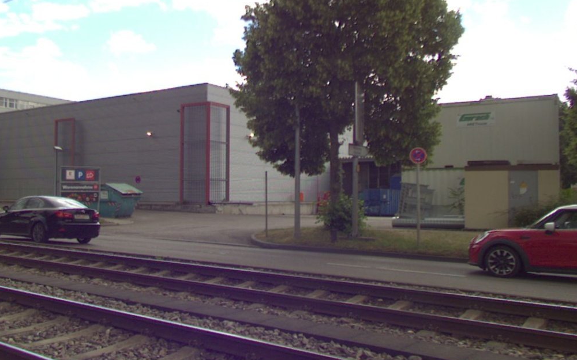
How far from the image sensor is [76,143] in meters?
49.8

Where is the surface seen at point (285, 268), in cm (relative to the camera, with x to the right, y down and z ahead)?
(-8, 167, 1131)

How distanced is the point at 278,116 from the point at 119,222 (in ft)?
22.9

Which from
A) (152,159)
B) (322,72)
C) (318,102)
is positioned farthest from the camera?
(152,159)

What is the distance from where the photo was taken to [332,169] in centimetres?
1957

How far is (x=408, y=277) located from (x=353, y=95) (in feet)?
27.1

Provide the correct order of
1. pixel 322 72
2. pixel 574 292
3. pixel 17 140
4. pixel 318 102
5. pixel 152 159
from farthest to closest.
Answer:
pixel 17 140, pixel 152 159, pixel 318 102, pixel 322 72, pixel 574 292

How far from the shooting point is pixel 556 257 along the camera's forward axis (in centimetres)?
1139

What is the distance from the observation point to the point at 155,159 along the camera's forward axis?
1769 inches

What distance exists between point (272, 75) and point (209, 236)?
6337 mm

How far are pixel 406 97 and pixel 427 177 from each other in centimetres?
854

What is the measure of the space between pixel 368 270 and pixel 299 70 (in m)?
8.07

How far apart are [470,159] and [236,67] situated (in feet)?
35.4

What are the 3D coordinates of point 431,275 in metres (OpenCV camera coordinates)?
(2.55, 1.69, 10.97)

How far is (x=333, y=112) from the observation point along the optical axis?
61.0 ft

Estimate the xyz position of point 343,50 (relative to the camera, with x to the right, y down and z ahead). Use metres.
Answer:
(1.63, -3.89, 18.21)

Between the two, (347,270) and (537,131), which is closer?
(347,270)

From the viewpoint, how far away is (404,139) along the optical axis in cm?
1940

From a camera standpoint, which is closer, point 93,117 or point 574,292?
point 574,292

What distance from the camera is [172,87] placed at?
144 feet

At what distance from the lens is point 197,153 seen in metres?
42.9

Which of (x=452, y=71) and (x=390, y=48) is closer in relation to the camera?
(x=452, y=71)

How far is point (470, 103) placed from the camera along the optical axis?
84.8ft
